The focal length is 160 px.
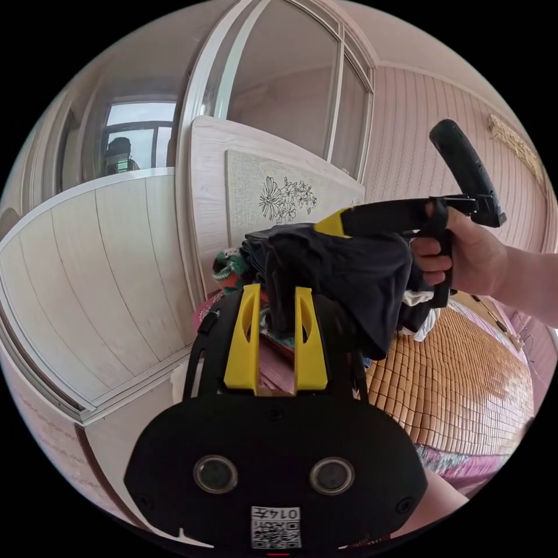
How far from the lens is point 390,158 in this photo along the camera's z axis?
1.282 m

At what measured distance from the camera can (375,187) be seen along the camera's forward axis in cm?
152.8

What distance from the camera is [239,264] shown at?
0.343 m

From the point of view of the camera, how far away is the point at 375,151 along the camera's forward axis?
132.8cm

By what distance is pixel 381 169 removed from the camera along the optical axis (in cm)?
139.9

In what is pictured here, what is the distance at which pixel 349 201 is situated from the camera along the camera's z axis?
1.271m

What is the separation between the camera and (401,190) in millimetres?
1384
